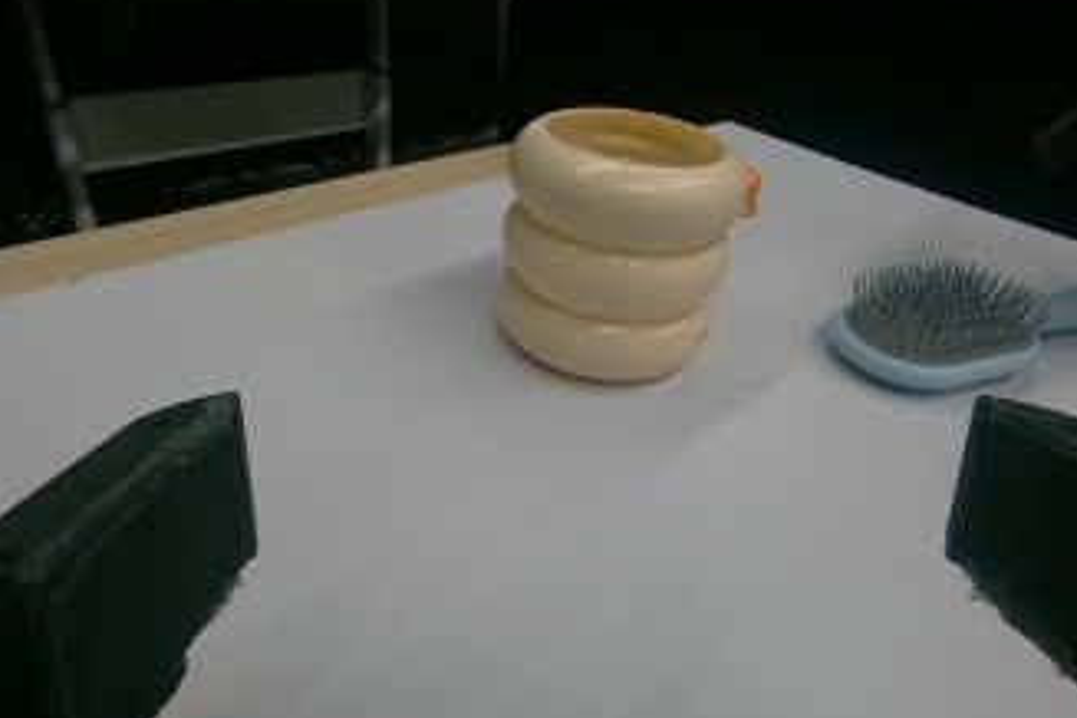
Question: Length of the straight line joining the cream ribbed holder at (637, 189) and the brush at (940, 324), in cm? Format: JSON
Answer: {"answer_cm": 19.1}

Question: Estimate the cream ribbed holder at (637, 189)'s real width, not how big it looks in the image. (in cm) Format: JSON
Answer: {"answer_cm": 9.8}

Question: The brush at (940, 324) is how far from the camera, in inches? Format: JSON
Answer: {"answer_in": 14.1}

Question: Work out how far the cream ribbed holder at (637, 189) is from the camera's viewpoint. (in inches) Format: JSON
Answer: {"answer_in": 10.7}

